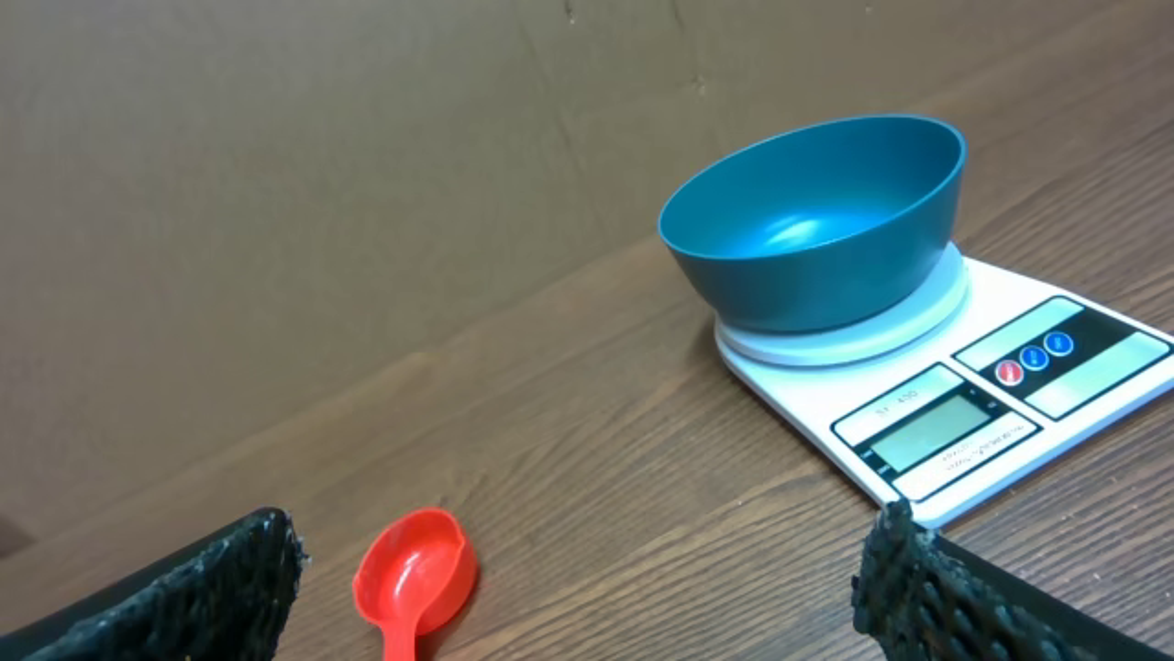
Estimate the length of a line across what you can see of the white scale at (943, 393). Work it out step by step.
Physical size: about 16.0 cm
Edge pixels: (803, 432), (1137, 322)
Size in the image = sqrt((1137 - 803)^2 + (432 - 322)^2) = 352 px
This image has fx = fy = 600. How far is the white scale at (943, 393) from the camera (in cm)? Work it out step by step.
Distance from the camera = focal length * physical size / size in the image = 600 * 16.0 / 352 = 27.3 cm
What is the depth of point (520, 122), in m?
0.564
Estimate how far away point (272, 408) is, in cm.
60.7
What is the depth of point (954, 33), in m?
0.635
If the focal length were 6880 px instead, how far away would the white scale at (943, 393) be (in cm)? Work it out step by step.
Distance from the camera = focal length * physical size / size in the image = 6880 * 16.0 / 352 = 312.7 cm
